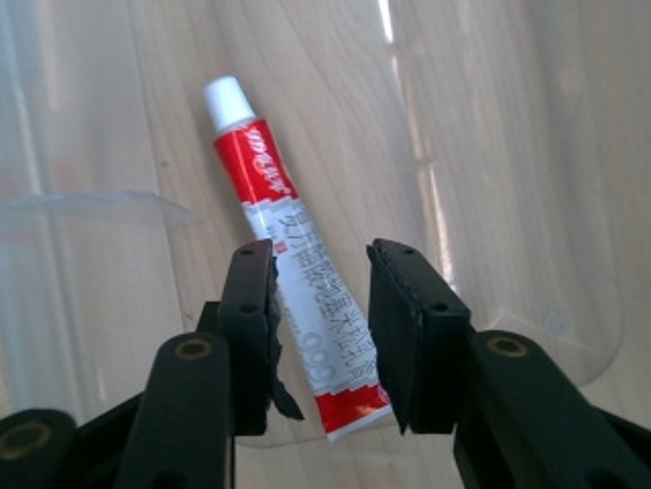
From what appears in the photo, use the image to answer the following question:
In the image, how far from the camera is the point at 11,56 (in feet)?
0.505

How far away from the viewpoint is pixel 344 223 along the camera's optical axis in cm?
17.1

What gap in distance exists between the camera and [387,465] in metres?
0.178

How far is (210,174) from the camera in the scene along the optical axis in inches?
6.48

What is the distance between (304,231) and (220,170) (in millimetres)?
43

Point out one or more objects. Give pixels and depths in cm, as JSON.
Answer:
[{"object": "red-and-white tube", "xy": [281, 233], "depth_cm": 14.7}]

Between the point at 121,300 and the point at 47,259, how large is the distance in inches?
1.23

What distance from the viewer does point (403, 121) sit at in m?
0.173

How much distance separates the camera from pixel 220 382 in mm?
60

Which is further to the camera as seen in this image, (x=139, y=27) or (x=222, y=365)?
(x=139, y=27)

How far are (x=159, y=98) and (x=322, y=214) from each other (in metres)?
0.076

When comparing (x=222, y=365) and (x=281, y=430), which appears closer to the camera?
(x=222, y=365)

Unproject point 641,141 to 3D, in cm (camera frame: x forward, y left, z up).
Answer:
(18.7, -12.5, 4.1)

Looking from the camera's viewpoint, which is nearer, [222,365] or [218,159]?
[222,365]

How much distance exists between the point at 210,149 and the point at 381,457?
0.451 ft

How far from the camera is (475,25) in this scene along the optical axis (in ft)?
0.577

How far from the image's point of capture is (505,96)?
7.03 inches

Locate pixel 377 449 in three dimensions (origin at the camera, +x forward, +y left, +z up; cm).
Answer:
(17.7, -2.0, -8.1)
